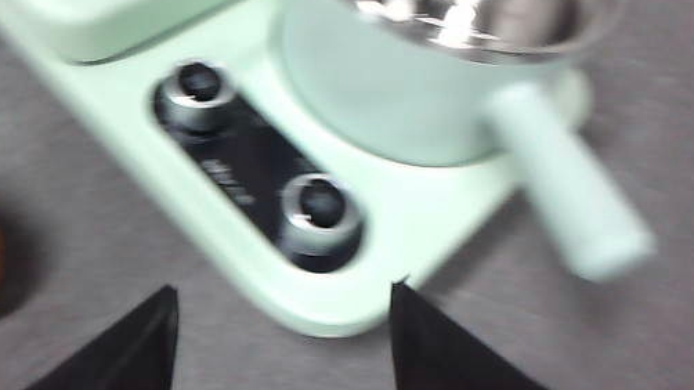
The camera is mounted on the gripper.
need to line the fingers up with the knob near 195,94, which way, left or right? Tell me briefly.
For the knob near 195,94, it's left.
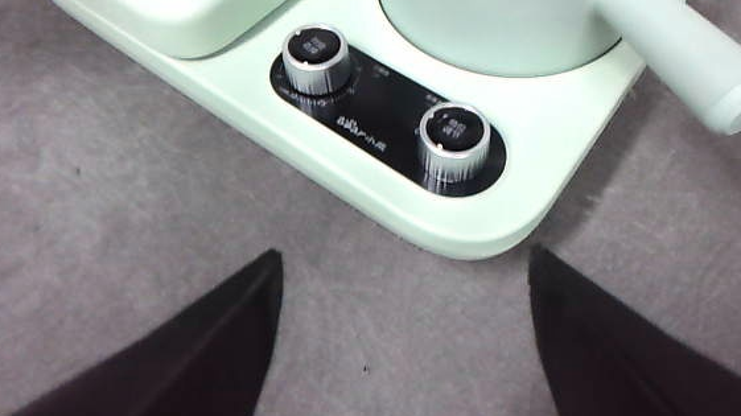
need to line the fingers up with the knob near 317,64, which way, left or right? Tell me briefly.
For the knob near 317,64, it's left.
